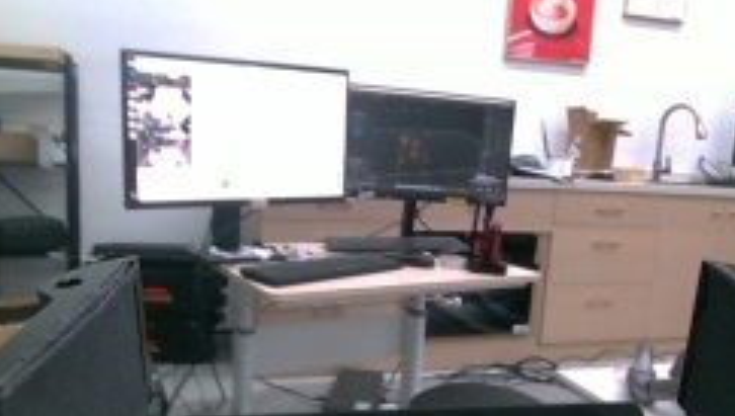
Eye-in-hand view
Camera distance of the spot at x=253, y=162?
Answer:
1704 millimeters
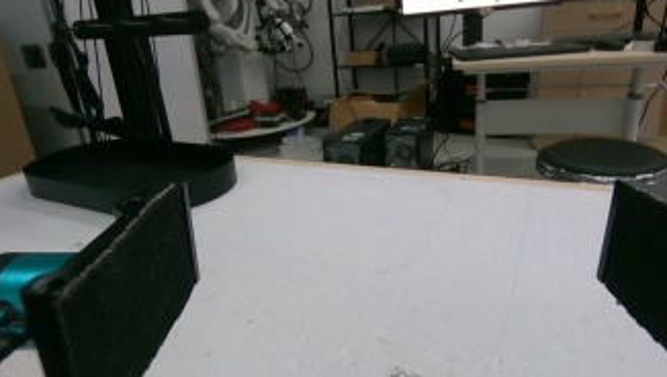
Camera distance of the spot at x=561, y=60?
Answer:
1312 millimeters
